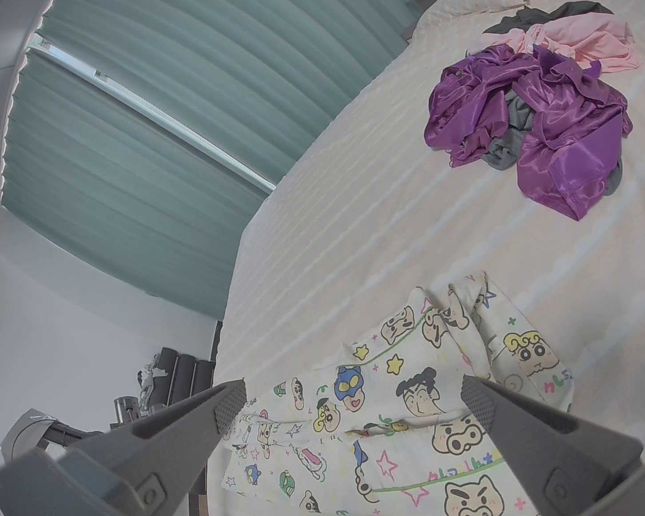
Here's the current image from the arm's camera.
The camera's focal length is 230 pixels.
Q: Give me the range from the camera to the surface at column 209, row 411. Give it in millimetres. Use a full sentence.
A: The depth of the surface at column 209, row 411 is 65 millimetres.
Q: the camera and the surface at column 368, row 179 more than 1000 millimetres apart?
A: No
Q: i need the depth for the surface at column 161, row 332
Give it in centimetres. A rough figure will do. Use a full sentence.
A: Measured from the camera, the surface at column 161, row 332 is 184 centimetres away.
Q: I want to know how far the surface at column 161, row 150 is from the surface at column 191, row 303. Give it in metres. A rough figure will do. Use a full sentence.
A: The surface at column 191, row 303 lies at a distance from the surface at column 161, row 150 of about 1.50 metres.
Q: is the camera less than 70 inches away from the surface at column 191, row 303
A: No
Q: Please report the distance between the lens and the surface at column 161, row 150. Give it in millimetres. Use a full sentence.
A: The surface at column 161, row 150 has a depth from the camera of 1366 millimetres.
